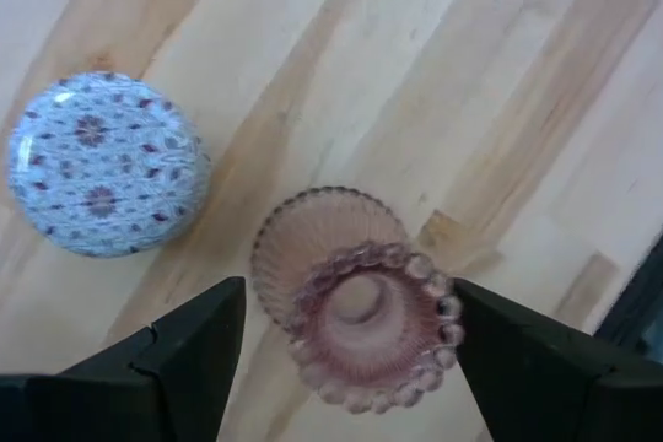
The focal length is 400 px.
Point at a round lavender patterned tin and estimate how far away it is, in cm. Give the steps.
Location: (106, 162)
Edge pixels: (55, 84), (155, 246)
Size in pixels = sqrt((155 - 55)^2 + (246 - 84)^2) = 190 px
Real size ≈ 6.2 cm
Depth = focal length * real size / size in pixels = 400 * 6.2 / 190 = 13.1 cm
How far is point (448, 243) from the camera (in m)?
0.179
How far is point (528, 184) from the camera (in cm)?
17.9
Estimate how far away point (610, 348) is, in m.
0.067
